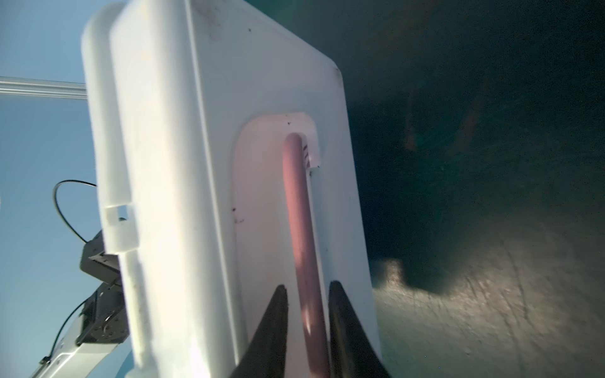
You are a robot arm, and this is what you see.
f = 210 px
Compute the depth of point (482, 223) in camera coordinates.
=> 16.1 centimeters
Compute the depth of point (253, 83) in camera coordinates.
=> 9.3 centimeters
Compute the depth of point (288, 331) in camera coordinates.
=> 8.3 centimeters
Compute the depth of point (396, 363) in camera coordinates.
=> 23.4 centimeters
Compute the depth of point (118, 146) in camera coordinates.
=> 9.1 centimeters
